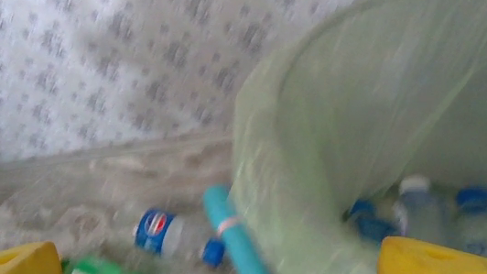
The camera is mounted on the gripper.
So how long's the blue-capped bottle at x=166, y=234? Answer in a sentence.
Measured along its longest side, the blue-capped bottle at x=166, y=234 is about 119 millimeters.
What's the blue-capped bottle at x=166, y=234's width? Tell me briefly.
The blue-capped bottle at x=166, y=234 measures 52 millimeters across.
What's the depth to the blue cap at x=212, y=255? Answer in a sentence.
Looking through the camera, the blue cap at x=212, y=255 is about 449 millimeters away.
Estimate the distance that separates the blue cap at x=212, y=255 and the blue-capped bottle at x=166, y=234. Answer in a sentence.
The segment joining the blue cap at x=212, y=255 and the blue-capped bottle at x=166, y=234 has a length of 66 millimeters.
